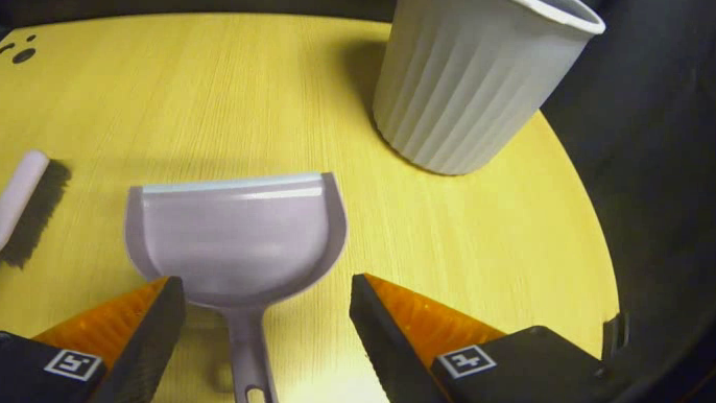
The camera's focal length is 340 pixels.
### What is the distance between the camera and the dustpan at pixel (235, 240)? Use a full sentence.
The z-distance from the camera to the dustpan at pixel (235, 240) is 29.4 cm.

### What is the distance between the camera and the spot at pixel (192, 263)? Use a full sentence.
The z-distance from the camera to the spot at pixel (192, 263) is 27.0 cm.

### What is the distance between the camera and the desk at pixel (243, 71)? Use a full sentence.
The z-distance from the camera to the desk at pixel (243, 71) is 42.8 cm.

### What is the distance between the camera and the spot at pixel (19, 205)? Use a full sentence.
The z-distance from the camera to the spot at pixel (19, 205) is 18.8 cm.

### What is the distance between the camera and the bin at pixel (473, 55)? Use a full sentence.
The z-distance from the camera to the bin at pixel (473, 55) is 24.6 cm.

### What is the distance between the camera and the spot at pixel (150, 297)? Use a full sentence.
The z-distance from the camera to the spot at pixel (150, 297) is 11.7 cm.

